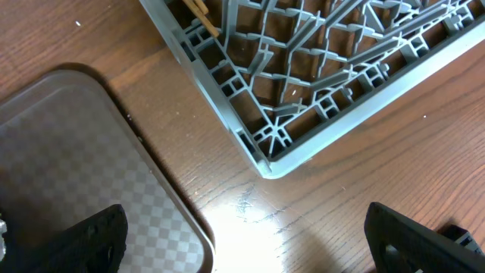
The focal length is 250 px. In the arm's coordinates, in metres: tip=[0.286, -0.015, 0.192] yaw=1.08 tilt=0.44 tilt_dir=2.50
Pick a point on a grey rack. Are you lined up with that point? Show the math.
Grey rack: pixel (351, 92)
Where the gripper would land: (229, 164)
Error right in the image ≈ 0.143 m
Error up in the image ≈ 0.088 m
Image right, in the arm's axes = (cos(yaw), sin(yaw)) = (cos(1.08), sin(1.08)) = (0.471, 0.882)
Image up, in the arm's axes = (-sin(yaw), cos(yaw)) = (-0.882, 0.471)
Move = error right × image right + error up × image up = 0.143 × (0.471, 0.882) + 0.088 × (-0.882, 0.471) = (-0.010, 0.168) m
Goal = tip + move = (0.286, -0.015) + (-0.010, 0.168) = (0.276, 0.153) m
Distance to move = √((-0.010)² + 0.168²) = 0.168 m
Lined up (within 0.02 m)? 0.168 ≥ 0.02, so no
